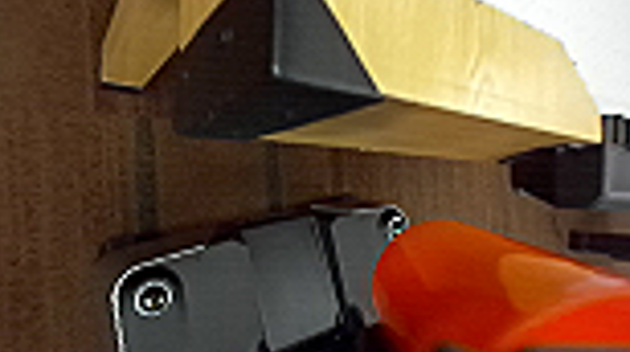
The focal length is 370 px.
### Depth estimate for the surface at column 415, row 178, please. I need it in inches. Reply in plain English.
The surface at column 415, row 178 appears at a camera distance of 51.8in.

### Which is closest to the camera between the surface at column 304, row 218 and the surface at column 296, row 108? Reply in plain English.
Of the surface at column 304, row 218 and the surface at column 296, row 108, the lower depth value goes to the surface at column 296, row 108.

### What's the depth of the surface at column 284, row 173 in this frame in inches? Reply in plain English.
Seen from the camera, the surface at column 284, row 173 lies at a depth of 40.6in.

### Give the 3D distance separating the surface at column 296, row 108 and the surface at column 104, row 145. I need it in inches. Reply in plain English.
The actual distance between the surface at column 296, row 108 and the surface at column 104, row 145 is close to 30.4in.

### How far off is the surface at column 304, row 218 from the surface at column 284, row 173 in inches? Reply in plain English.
The actual distance between the surface at column 284, row 173 and the surface at column 304, row 218 is close to 10.1in.

